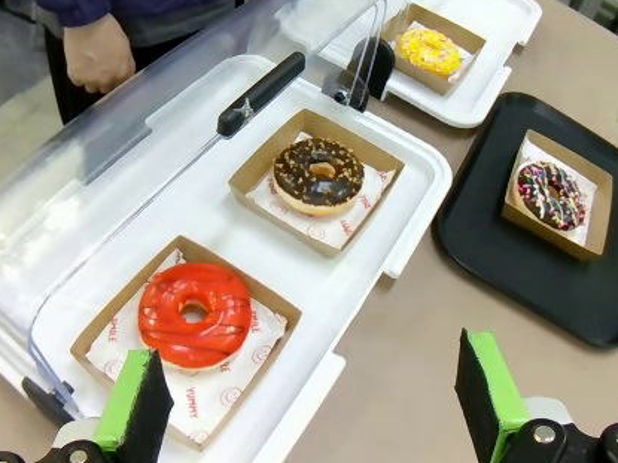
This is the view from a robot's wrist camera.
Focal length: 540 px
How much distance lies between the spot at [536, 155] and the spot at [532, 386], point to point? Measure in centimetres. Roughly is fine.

31 centimetres

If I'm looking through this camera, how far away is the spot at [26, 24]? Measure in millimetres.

1908 millimetres

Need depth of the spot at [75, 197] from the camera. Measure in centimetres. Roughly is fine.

35 centimetres

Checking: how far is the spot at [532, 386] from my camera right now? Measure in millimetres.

471 millimetres

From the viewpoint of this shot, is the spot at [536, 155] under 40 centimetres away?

no

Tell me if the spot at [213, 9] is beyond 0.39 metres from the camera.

yes

